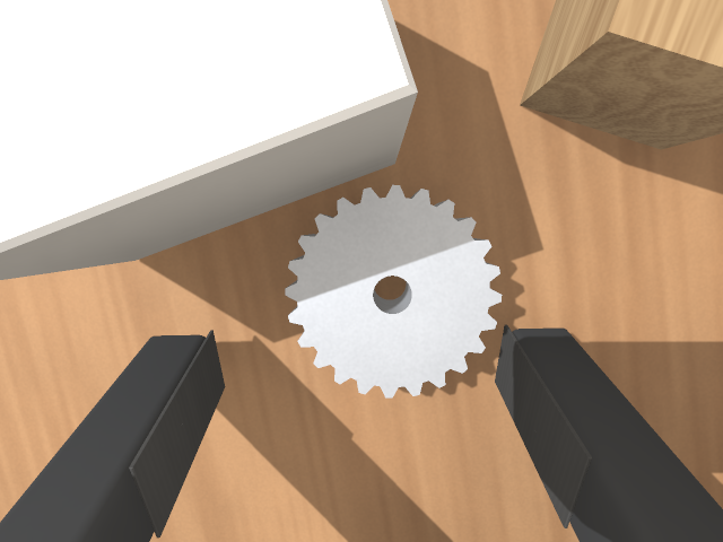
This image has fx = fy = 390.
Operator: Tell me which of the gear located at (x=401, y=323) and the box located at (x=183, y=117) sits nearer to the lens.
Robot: The nearer one is the box.
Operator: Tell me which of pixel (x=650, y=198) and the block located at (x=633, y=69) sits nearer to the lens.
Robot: The nearer one is the block located at (x=633, y=69).
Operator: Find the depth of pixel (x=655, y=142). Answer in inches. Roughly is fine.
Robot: Close to 3 inches.
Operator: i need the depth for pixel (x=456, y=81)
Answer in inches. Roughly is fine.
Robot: Pixel (x=456, y=81) sits about 3 inches away.
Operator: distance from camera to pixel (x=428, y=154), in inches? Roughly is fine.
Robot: Close to 3 inches.
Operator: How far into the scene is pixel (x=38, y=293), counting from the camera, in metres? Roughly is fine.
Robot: It's about 0.09 metres away.
